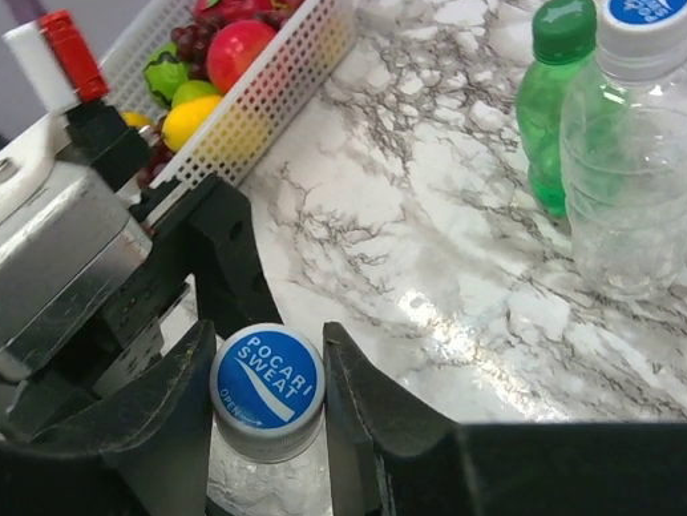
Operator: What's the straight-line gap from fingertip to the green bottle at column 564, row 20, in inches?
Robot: Roughly 9.0 inches
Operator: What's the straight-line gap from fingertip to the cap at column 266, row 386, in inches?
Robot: Roughly 1.1 inches
